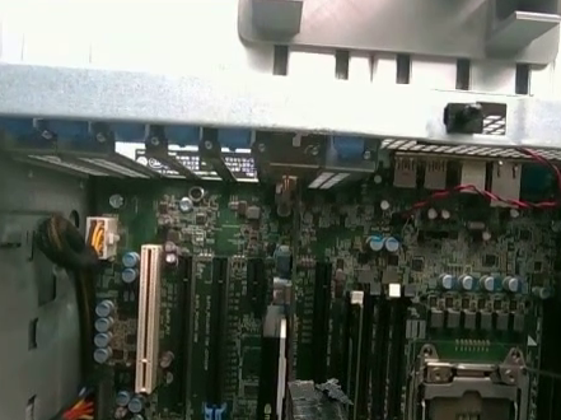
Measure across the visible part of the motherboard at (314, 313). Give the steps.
Actual size ≈ 27.3 cm
Edge pixels: (95, 319), (544, 308)
Size in pixels = √((544 − 95)² + (319 − 308)²) = 449 px
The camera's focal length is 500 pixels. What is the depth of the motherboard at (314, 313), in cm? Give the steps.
Distance from the camera = focal length × actual size ÷ size in pixels = 500 × 27.3 ÷ 449 = 30.4 cm
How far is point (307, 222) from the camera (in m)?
0.30
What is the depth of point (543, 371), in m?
0.31
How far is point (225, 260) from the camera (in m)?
0.30
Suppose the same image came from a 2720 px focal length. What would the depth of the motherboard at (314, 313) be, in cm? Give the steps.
Distance from the camera = focal length × actual size ÷ size in pixels = 2720 × 27.3 ÷ 449 = 165.4 cm
